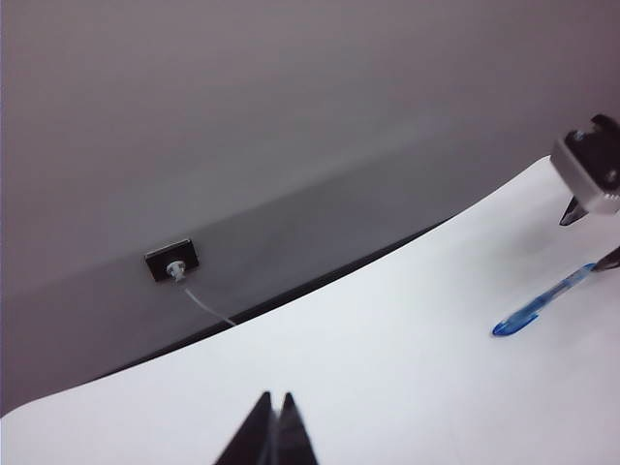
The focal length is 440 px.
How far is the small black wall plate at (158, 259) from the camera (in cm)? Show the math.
Actual size ≈ 8.6 cm
Edge pixels: (149, 269), (194, 252)
Apparent size = √((194 − 149)² + (269 − 252)²) = 48 px
Depth = focal length × actual size / apparent size = 440 × 8.6 / 48 = 78.8 cm
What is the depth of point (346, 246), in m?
1.096
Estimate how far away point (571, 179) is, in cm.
33.8
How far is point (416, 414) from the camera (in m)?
0.375
